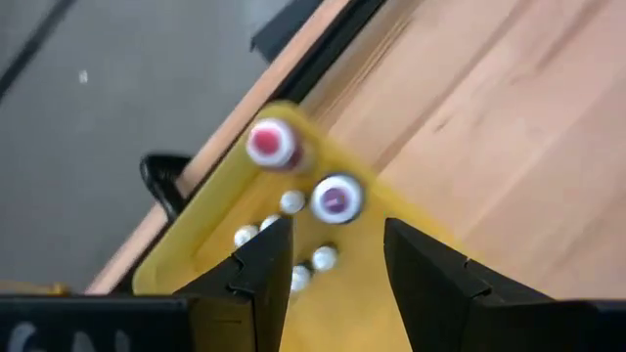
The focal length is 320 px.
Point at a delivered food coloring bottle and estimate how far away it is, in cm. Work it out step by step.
Pixel: (294, 199)
Edge pixels: (280, 202), (304, 202)
Size in the image = 304 - 280 = 24 px
Actual size ≈ 1.9 cm
Distance = focal length * actual size / size in the image = 320 * 1.9 / 24 = 25.3 cm
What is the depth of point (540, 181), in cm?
25.7
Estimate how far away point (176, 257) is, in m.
0.286
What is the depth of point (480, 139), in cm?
26.5
